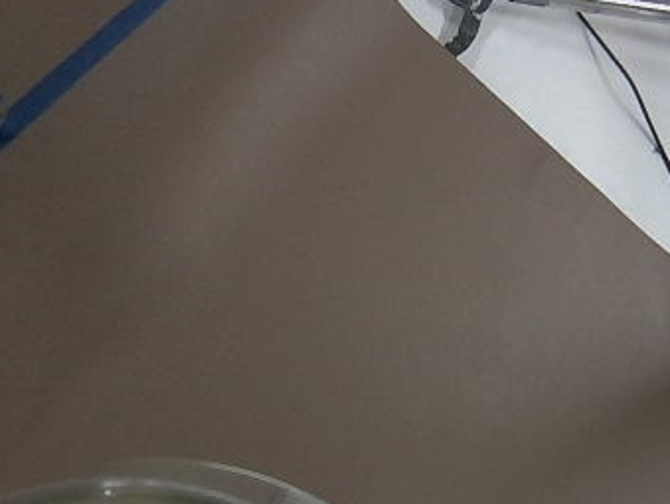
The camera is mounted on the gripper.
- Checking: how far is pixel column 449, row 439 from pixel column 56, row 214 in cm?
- 19.6 cm.
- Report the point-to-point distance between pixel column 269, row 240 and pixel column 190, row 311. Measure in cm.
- 5.0 cm.
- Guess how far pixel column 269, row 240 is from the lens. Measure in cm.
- 41.6 cm.
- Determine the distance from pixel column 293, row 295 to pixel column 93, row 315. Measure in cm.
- 8.6 cm.
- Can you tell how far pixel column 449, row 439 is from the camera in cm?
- 41.8 cm.
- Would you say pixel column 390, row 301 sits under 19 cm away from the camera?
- Nope.
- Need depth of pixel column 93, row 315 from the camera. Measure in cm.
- 37.3 cm.
